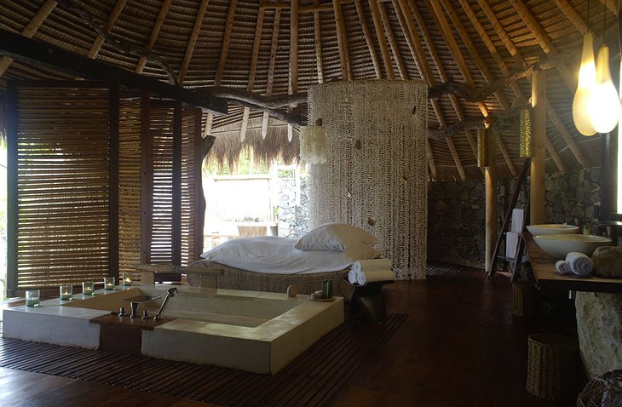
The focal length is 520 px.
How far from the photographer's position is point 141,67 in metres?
6.17

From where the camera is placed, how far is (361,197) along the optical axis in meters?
6.23

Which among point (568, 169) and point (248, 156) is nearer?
point (568, 169)

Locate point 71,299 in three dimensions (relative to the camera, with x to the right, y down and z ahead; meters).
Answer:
(-1.83, 0.73, 3.98)

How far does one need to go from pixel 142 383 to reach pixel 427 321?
235 cm

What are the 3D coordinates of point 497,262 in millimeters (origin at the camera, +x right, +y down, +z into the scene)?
(2430, 773, 6789)

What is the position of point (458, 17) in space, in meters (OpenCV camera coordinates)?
(1.64, -2.06, 5.76)

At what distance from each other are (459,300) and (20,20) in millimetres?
4903

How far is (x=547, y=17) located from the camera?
509 centimetres

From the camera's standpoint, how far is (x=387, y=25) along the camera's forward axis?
6297 millimetres

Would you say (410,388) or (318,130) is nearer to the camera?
(410,388)

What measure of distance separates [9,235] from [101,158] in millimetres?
1083

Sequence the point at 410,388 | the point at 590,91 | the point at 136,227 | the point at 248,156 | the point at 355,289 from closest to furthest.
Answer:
the point at 590,91 < the point at 410,388 < the point at 355,289 < the point at 136,227 < the point at 248,156

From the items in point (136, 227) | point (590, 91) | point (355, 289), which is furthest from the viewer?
point (136, 227)

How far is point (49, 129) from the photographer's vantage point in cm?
497

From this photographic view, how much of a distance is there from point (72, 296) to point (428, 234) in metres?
6.07

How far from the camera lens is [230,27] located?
6352mm

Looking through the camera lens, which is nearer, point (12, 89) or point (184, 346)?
point (184, 346)

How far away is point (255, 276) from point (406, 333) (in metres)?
1.71

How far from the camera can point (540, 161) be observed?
5457 millimetres

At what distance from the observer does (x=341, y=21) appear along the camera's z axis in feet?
21.0

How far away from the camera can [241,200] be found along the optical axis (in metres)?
11.3

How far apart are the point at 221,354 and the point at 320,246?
2132 mm
